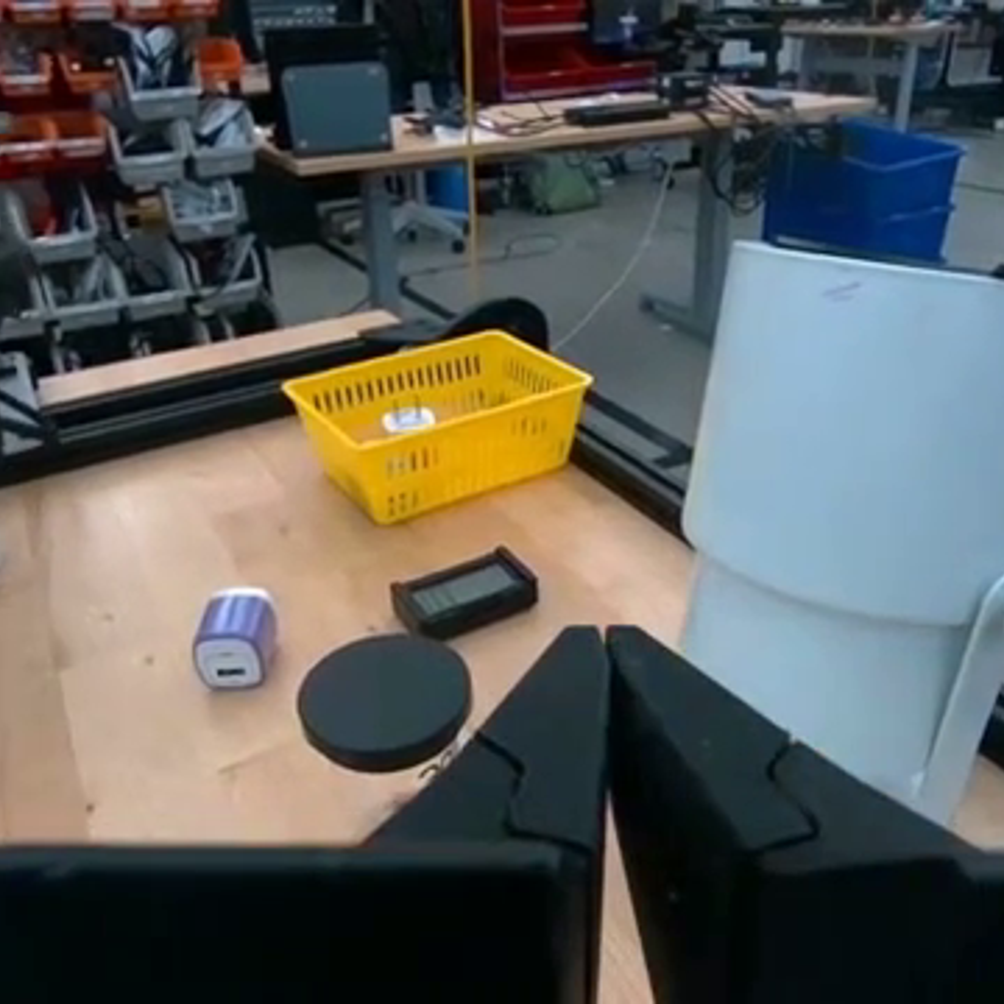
Prompt: After the white cylinder located at 902,372 and the black disc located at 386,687 trade places, the black disc ends up on which side of where it started in the image, right or left?
Options: left | right
Response: right

Prompt: Along the image's horizontal, which way should someone push the black disc to move it toward the white cylinder located at 902,372, right or left?
Options: right | left
Response: right

